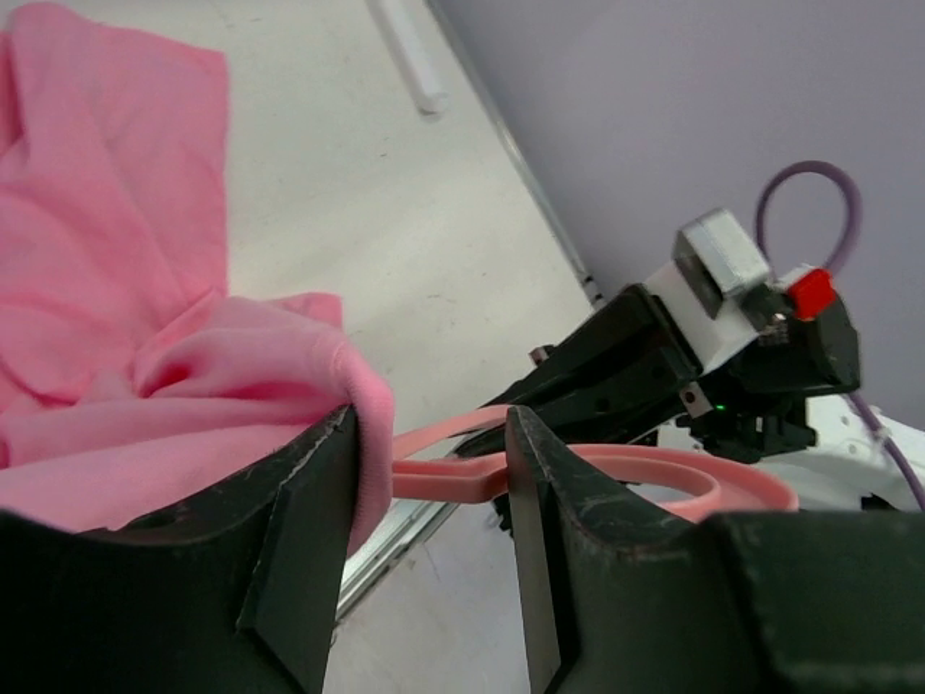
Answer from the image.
sideways offset the cloth at pixel column 139, row 304 vs gripper
Use centimetres.
23.0 centimeters to the left.
What is the remaining forward travel for the fingers to reach the cloth at pixel column 139, row 304? Use centimetres.
21.2 centimeters.
